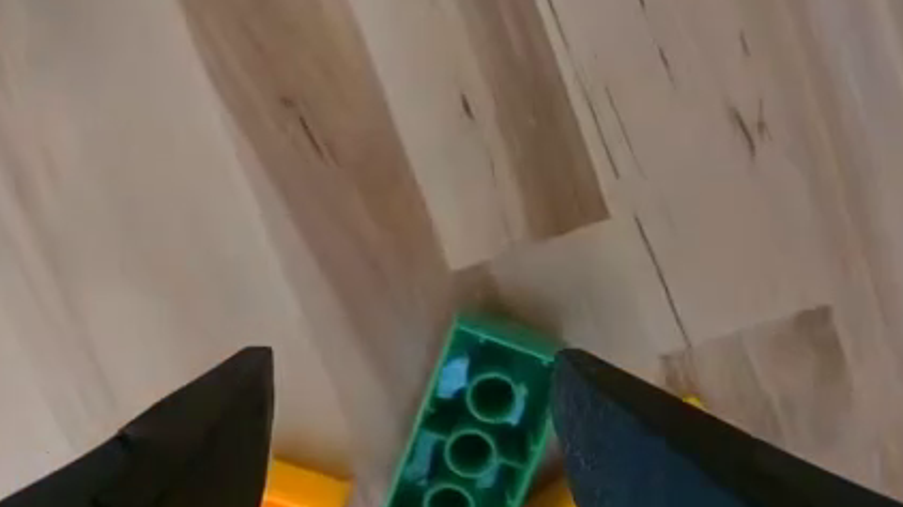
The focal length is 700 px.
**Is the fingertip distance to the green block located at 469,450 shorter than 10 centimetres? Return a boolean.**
true

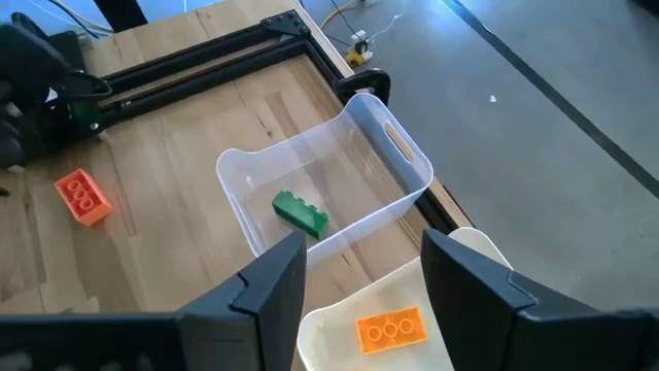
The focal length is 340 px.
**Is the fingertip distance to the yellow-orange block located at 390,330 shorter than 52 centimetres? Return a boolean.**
true

